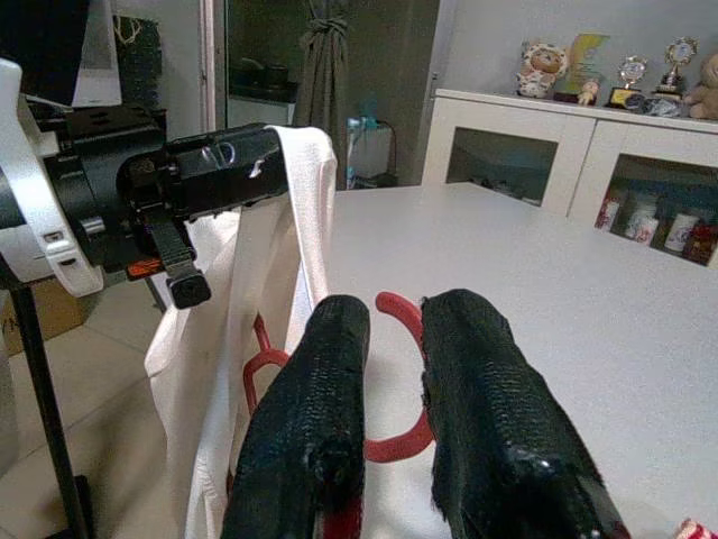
When the point at (180, 230) and the point at (601, 161) are compared by camera distance, the farther is the point at (601, 161).
The range from the camera to the point at (316, 403) is 6.3 cm.
Measured in 3D, the distance from the point at (535, 197) to the point at (601, 161) is 16.6 cm.
Judging by eye, the point at (644, 373) is 41.4 cm from the camera.
The distance between the lens and the point at (480, 341) is 7.7 cm.
Measured from the camera, the point at (535, 197) is 114.3 cm away.
A string stretched from the point at (180, 230) to the point at (316, 403) would measure 15.1 cm.
